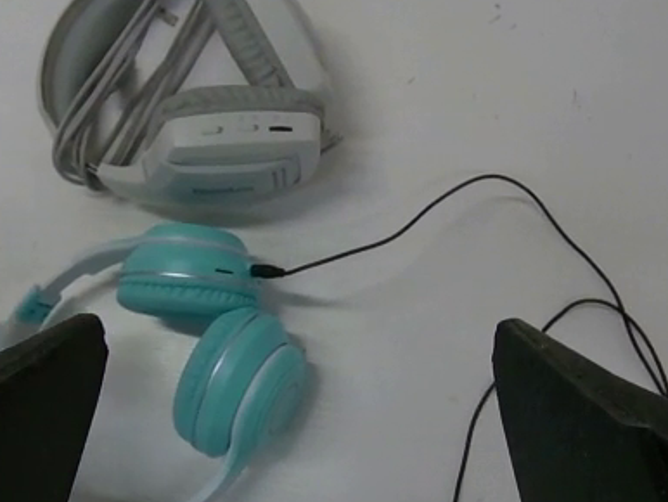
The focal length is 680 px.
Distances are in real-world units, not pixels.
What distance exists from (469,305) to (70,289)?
0.901 ft

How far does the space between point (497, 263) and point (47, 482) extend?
0.37m

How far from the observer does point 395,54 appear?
19.90 inches

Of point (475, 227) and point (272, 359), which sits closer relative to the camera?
point (272, 359)

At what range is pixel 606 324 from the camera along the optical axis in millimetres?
436

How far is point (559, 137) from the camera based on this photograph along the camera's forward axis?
475mm

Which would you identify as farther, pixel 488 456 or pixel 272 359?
pixel 488 456

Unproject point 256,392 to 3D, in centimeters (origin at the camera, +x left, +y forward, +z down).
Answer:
(4.2, 36.9, 7.6)

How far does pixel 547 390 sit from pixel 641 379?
1.154 feet

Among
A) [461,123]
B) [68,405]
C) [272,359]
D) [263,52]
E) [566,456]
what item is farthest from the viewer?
[461,123]

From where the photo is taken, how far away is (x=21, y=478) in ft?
0.36

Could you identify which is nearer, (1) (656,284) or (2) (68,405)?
(2) (68,405)

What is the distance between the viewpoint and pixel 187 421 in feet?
1.23

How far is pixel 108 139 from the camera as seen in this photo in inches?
19.19

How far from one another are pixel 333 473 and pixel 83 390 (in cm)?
31.1

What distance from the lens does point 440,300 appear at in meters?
0.45

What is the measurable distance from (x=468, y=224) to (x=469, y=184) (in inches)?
1.14

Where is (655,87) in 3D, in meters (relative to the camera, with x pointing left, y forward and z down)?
(-0.227, 0.481, -0.116)

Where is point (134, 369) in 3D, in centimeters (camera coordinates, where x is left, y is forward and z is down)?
(13.3, 45.1, 7.9)

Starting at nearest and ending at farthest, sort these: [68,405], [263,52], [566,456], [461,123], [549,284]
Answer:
[566,456] → [68,405] → [263,52] → [549,284] → [461,123]

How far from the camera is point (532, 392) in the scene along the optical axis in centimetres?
12.3

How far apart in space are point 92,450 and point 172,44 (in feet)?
0.98

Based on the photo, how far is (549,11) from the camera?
50.6 centimetres
